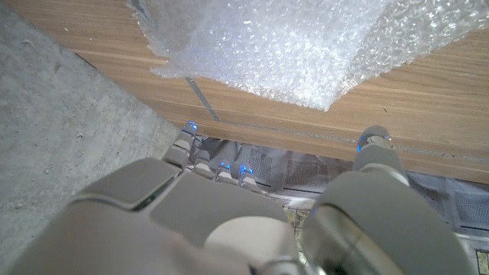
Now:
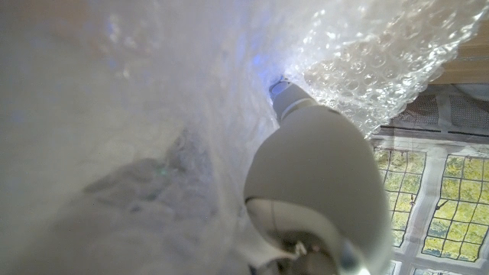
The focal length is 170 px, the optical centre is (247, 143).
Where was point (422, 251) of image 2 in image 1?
out of view
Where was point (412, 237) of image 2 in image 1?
out of view
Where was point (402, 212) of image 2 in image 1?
out of view
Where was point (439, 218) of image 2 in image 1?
out of view
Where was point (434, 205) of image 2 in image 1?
out of view
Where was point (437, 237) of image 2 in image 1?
out of view
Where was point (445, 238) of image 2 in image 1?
out of view
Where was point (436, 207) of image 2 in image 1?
out of view
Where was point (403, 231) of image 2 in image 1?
out of view
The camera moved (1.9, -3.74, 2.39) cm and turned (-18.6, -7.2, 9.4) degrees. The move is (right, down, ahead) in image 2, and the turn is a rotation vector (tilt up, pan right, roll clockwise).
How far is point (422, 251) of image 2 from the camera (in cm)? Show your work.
Match in image 1: out of view, so can't triangulate
Depth ~ 61.7 cm
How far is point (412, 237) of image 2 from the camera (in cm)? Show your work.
Match in image 1: out of view, so can't triangulate
Depth ~ 61.5 cm
